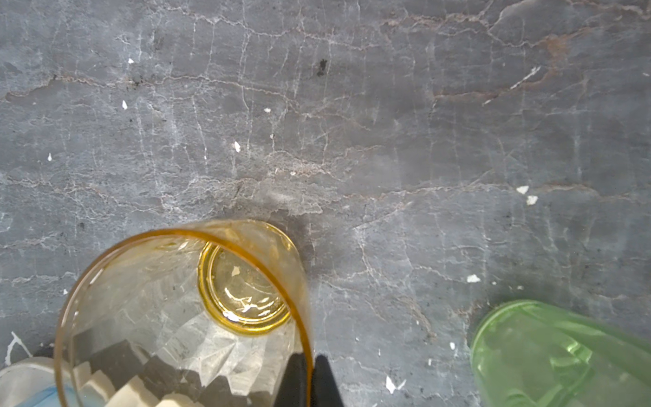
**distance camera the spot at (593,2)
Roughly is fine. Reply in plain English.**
17 centimeters from the camera.

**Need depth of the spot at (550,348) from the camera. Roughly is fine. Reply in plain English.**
Close to 14 centimeters.

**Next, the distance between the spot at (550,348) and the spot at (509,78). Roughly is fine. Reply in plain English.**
They're about 13 centimeters apart.

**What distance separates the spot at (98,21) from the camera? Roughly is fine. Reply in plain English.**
17 centimeters.

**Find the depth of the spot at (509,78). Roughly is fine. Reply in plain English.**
17 centimeters, roughly.

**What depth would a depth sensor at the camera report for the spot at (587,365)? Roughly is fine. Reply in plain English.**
Roughly 12 centimeters.

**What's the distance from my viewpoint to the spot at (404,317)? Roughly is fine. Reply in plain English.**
About 19 centimeters from the camera.

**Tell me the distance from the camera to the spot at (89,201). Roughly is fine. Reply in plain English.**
19 centimeters from the camera.

